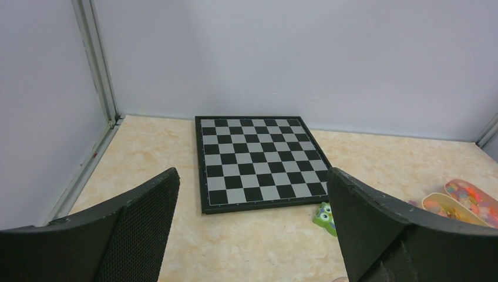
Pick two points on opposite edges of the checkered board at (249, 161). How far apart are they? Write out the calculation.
Actual span ≈ 31.2 cm
Endpoints: (199, 165), (325, 156)
Span in pixels = √((325 - 199)² + (165 - 156)²) = 126 px
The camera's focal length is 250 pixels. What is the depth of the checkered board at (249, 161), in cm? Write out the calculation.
Depth = focal length · actual span / span in pixels = 250 · 31.2 / 126 = 61.9 cm
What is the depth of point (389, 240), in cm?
8.2
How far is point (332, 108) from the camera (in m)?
0.766
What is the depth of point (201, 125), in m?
0.678
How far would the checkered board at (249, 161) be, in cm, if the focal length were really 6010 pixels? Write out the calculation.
Depth = focal length · actual span / span in pixels = 6010 · 31.2 / 126 = 1488.2 cm
